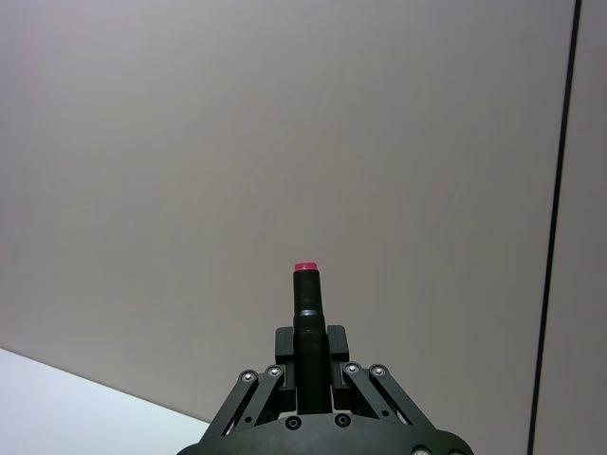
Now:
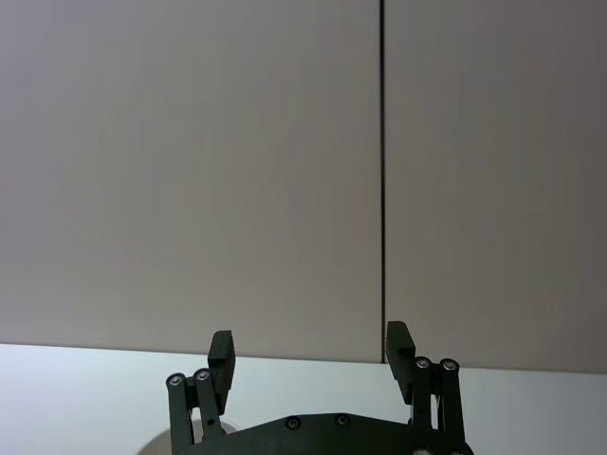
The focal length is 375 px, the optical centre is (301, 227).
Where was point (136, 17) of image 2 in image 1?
[313, 95]
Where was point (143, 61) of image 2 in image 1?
[309, 131]
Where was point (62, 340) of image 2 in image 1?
[148, 392]
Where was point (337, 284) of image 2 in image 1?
[469, 401]
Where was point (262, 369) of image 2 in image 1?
out of view
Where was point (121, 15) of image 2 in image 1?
[301, 93]
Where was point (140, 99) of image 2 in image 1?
[297, 164]
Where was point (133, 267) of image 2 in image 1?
[241, 329]
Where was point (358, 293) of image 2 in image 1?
[497, 419]
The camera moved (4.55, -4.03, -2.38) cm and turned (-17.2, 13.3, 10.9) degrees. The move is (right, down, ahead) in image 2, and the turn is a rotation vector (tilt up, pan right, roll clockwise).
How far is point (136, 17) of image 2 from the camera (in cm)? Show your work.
In image 1: (313, 95)
Lens distortion: small
With the camera's turn undone = (313, 95) rotated by (17.2, -13.3, -10.9) degrees = (176, -49)
Shift in y = -49 - 17 = -66 px
Pixels from centre = -49 - 227 = -276 px
Depth = (focal length * move down - pixels from centre * move ahead) / shift = (375 * (-4.03) - (-276) * (-2.38)) / (-66) = (-1511.25 - 656.88) / (-66) = -2168.13 / (-66) = 32.9 cm
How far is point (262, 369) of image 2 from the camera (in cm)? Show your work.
In image 1: out of view, so can't triangulate
Depth: about 47.4 cm
